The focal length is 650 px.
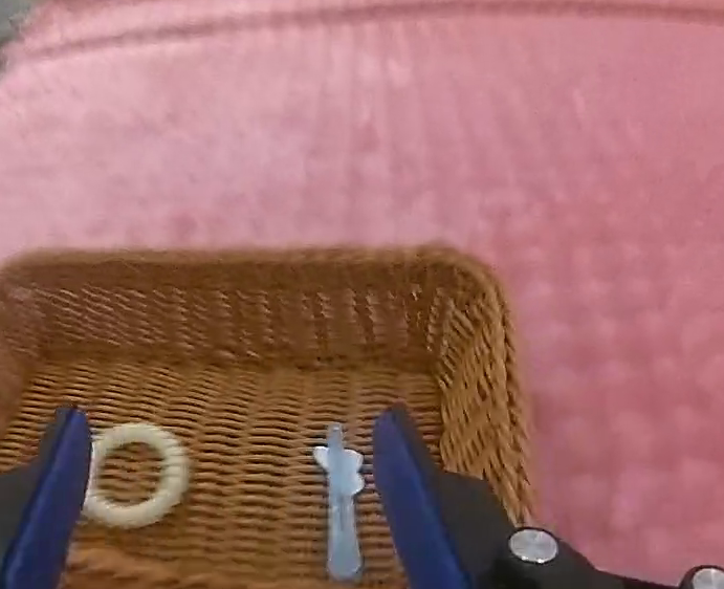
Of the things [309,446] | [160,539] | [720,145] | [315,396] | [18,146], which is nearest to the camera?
[160,539]

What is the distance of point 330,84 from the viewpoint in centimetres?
64.3

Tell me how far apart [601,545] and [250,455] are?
16.6cm

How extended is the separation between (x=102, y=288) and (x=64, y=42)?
0.724 m

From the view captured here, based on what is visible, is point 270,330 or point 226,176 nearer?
point 270,330

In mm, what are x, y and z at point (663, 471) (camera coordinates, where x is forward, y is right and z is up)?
(281, 149, -84)

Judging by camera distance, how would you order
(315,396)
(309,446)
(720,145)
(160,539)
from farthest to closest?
(720,145) > (315,396) > (309,446) > (160,539)

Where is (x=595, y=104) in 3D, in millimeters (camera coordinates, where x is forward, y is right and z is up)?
(574, 230, 176)

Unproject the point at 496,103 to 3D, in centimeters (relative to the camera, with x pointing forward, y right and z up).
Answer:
(58.3, 13.1, 17.6)

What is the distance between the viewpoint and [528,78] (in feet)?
2.055

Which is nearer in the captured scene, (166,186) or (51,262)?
(51,262)

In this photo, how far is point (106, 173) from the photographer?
0.537 meters

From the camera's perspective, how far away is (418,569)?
0.087 metres

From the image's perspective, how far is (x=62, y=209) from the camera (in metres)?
0.496

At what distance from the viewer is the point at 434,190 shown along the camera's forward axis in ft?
1.563

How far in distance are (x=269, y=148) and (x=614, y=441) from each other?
37.7cm

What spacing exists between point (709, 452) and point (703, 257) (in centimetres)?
15.9

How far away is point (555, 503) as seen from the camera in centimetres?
27.6

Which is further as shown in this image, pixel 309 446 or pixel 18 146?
pixel 18 146

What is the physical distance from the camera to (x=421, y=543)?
0.293 feet

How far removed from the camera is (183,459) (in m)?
0.275

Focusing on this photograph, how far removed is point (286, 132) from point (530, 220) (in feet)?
0.799
